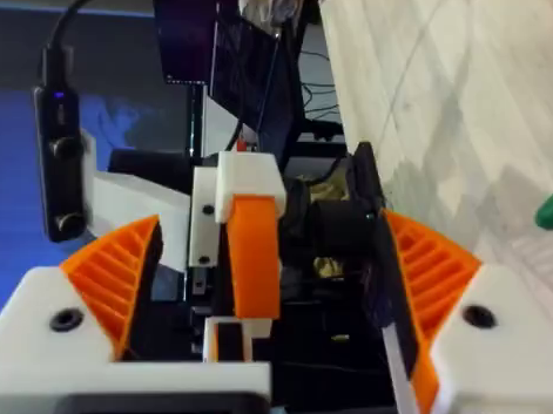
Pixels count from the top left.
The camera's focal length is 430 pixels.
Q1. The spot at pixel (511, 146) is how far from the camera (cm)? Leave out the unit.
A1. 26.9

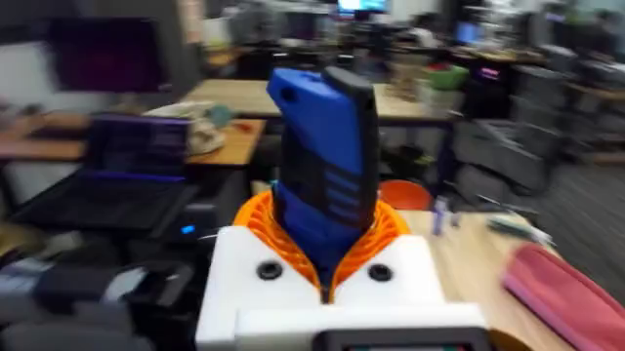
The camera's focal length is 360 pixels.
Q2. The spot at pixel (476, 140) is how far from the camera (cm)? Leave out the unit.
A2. 298.3

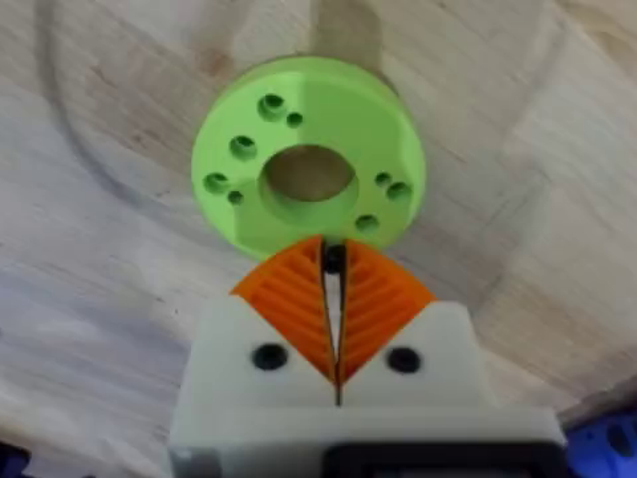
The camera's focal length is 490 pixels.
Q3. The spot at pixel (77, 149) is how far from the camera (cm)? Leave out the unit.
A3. 19.8

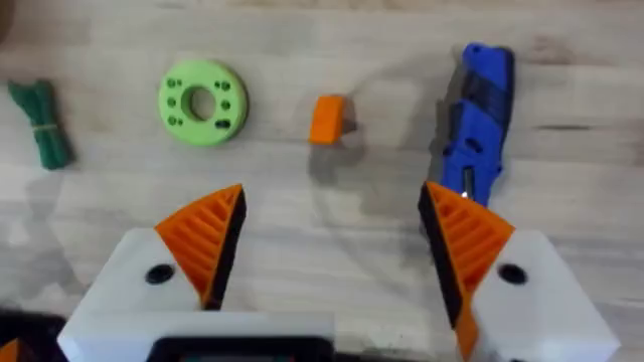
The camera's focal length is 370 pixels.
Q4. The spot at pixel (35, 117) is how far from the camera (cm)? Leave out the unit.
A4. 39.7

